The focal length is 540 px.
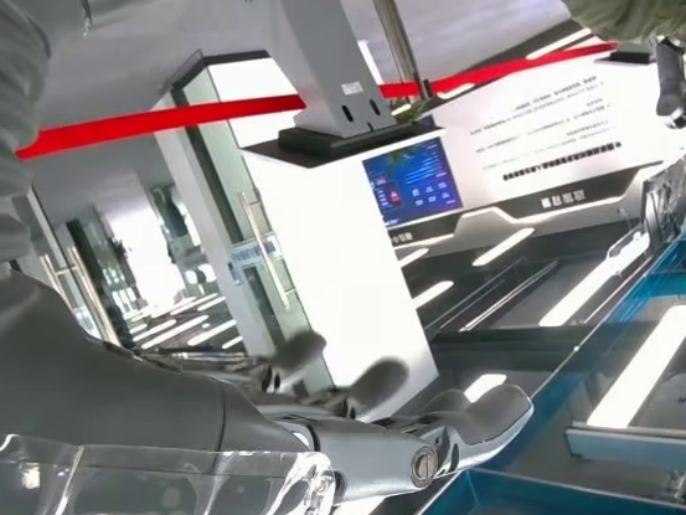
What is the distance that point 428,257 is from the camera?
868.4cm

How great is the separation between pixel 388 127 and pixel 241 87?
7.893 feet

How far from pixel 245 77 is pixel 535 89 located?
5.519 meters

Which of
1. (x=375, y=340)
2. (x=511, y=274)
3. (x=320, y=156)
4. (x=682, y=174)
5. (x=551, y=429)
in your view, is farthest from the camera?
(x=511, y=274)

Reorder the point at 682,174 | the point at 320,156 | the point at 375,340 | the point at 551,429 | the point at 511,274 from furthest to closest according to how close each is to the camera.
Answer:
the point at 511,274, the point at 682,174, the point at 375,340, the point at 551,429, the point at 320,156

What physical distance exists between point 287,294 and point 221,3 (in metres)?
1.747

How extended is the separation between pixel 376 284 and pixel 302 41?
2758mm

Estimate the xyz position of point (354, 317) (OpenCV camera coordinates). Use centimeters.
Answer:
(8.6, 42.5, 381.0)

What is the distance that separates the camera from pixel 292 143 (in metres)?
1.424

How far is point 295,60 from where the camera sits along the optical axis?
1394mm

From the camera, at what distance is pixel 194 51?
332.5cm

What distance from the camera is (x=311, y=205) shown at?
3.701m

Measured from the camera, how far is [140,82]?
3.504 meters

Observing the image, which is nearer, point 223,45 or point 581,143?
point 223,45

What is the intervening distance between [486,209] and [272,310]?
575.6 cm

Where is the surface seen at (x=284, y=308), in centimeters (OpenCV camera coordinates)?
(-39.4, 35.3, 373.8)

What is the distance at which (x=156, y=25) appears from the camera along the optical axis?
2819mm

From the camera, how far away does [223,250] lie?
4.121m

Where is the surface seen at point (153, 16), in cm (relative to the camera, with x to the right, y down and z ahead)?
(-91.6, -116.9, 270.8)

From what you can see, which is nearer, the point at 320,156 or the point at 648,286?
the point at 320,156

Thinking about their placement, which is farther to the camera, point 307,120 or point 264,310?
point 264,310

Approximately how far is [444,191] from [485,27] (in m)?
3.326

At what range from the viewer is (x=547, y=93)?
760.2 centimetres
